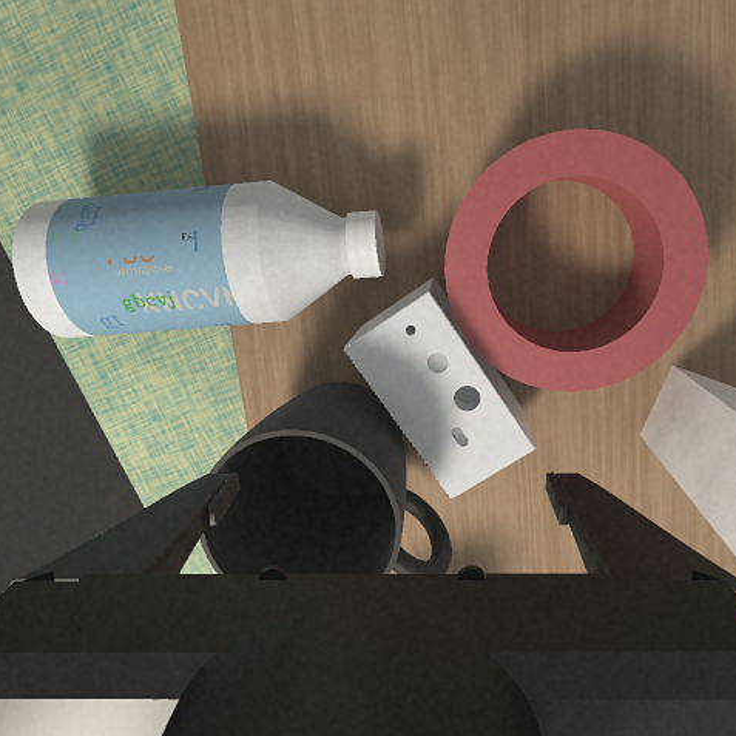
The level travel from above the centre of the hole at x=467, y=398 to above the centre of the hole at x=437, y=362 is 0.8 inches.
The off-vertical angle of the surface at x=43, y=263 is 80 deg.
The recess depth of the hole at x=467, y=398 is 0.5 inches.
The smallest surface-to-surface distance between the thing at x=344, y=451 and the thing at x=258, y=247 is 1.4 inches.
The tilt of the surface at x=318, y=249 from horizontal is 32 deg.
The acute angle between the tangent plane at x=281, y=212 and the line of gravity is 39 deg.
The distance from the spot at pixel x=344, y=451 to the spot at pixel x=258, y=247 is 5.2 inches.
